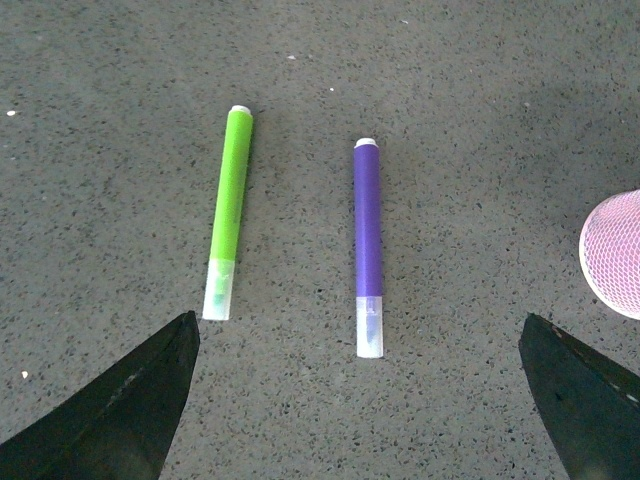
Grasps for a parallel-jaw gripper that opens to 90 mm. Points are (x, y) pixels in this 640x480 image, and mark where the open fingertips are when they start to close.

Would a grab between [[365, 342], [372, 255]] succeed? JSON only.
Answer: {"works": false, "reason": "too_narrow"}

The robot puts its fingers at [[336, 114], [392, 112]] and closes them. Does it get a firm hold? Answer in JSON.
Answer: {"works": false, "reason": "misses"}

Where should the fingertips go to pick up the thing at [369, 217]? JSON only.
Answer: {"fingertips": [[337, 245], [397, 245]]}

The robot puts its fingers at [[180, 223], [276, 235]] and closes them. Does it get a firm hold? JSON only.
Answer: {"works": true}

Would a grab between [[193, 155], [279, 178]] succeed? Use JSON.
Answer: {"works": true}

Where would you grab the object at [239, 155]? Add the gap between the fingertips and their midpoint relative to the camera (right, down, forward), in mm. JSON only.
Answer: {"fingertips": [[200, 209], [260, 214]], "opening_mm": 37, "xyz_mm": [-55, -21, 246]}

